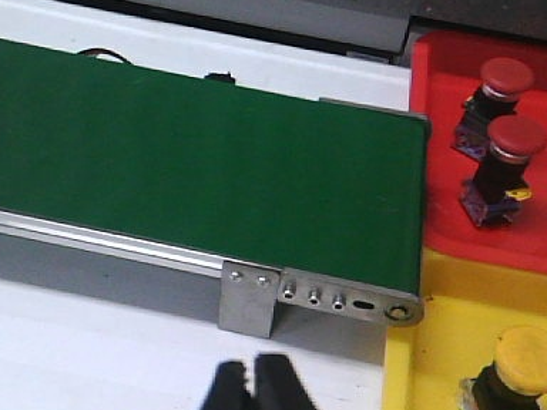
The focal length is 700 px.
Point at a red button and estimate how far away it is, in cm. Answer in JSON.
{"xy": [504, 74], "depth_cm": 50.4}
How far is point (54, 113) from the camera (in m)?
0.454
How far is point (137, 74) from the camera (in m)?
0.486
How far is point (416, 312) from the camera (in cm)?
38.7
